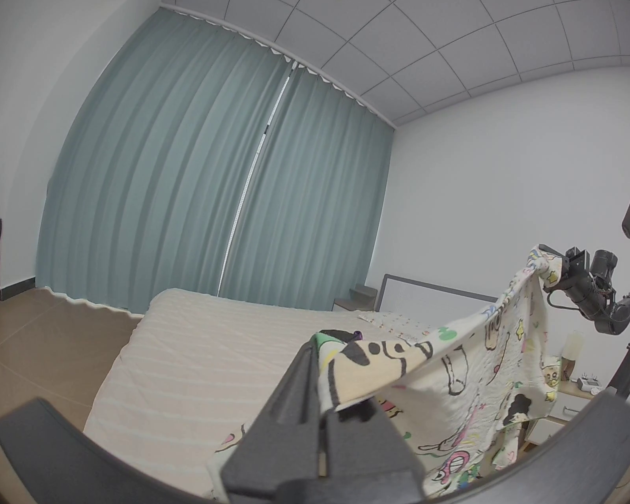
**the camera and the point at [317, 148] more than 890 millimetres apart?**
yes

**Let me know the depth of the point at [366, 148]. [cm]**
229.0 centimetres

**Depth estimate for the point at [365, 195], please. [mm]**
2340 millimetres

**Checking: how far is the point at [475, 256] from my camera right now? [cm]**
143.0 centimetres

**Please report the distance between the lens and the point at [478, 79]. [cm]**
124.9 centimetres

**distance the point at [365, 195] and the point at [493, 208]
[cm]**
138.7 centimetres

